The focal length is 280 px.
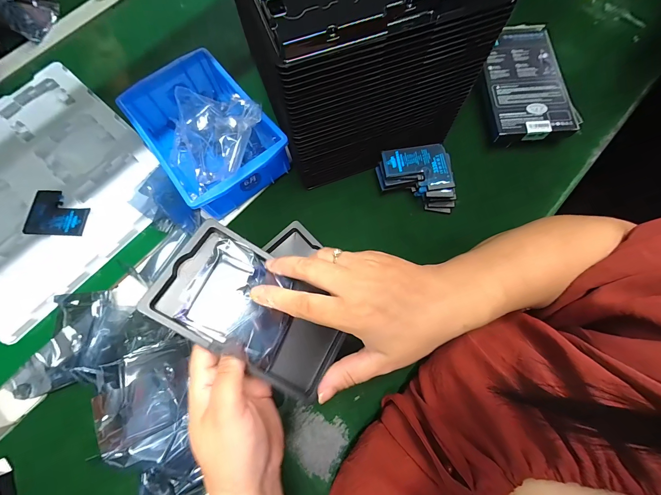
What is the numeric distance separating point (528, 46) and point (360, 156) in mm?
282

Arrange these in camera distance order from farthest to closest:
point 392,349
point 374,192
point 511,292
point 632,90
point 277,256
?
point 632,90, point 374,192, point 277,256, point 511,292, point 392,349

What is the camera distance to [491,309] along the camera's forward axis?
211mm

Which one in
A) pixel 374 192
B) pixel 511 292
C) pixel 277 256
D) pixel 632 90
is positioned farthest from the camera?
pixel 632 90

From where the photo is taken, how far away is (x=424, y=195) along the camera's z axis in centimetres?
34.2

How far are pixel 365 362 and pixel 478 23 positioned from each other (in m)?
0.291

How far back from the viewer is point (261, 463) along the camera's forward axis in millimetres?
194

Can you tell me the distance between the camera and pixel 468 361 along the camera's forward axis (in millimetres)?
239

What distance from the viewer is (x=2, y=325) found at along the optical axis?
1.091 feet

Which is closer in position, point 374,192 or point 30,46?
point 374,192

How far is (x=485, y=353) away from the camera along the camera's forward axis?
0.773ft

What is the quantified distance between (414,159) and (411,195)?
0.042 meters

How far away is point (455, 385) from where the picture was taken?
0.773ft

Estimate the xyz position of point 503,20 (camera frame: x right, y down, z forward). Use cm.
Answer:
(14.9, -19.5, 24.5)

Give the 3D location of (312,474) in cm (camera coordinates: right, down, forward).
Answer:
(-1.8, 22.7, 28.5)

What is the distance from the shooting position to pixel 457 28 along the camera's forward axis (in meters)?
0.237

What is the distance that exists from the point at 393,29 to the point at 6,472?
556mm

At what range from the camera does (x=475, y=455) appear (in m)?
0.202

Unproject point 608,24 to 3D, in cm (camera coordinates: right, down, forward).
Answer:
(42.0, -33.7, 43.1)

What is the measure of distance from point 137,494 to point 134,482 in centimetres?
1.1

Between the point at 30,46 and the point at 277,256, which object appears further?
the point at 30,46

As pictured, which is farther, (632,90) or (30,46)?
(30,46)

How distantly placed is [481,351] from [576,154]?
0.311 metres
